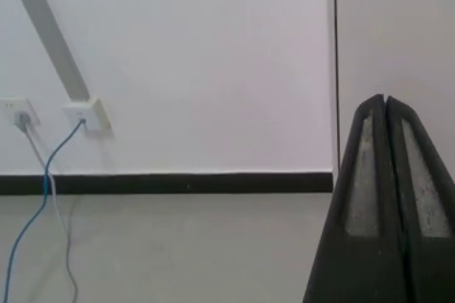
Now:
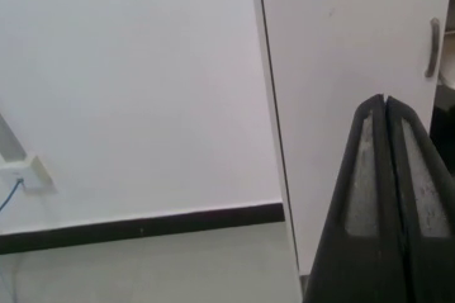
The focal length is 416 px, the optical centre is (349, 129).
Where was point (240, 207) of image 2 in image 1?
[286, 172]
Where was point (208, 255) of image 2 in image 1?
[251, 217]
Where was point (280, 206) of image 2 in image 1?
[330, 175]
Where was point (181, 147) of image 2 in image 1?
[235, 103]
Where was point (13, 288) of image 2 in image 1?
[68, 226]
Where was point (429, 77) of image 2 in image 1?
out of view
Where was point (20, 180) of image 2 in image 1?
[83, 121]
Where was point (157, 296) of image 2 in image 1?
[199, 250]
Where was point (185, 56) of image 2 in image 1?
[247, 6]
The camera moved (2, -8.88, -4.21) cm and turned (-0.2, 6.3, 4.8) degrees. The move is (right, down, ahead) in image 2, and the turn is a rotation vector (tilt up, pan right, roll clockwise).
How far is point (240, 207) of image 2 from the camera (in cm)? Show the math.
Match in image 1: (286, 172)
Lens distortion: small
Corrected for the turn = (286, 172) rotated by (0.2, -6.3, -4.8) degrees = (242, 179)
Parallax in y = 179 - 207 = -28 px
Pixels from centre = 179 - 129 = 50 px
Depth = (focal length * move down - pixels from centre * move ahead) / parallax = (416 * (-8.88) - 50 * (-4.21)) / (-28) = (-3694.08 - (-210.5)) / (-28) = -3483.58 / (-28) = 124.4 cm
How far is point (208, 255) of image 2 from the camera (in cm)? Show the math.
Match in image 1: (251, 217)
Lens distortion: small
Corrected for the turn = (251, 217) rotated by (0.2, -6.3, -4.8) degrees = (209, 228)
Parallax in y = 228 - 255 = -27 px
Pixels from centre = 228 - 129 = 99 px
Depth = (focal length * move down - pixels from centre * move ahead) / parallax = (416 * (-8.88) - 99 * (-4.21)) / (-27) = (-3694.08 - (-416.79)) / (-27) = -3277.29 / (-27) = 121.4 cm
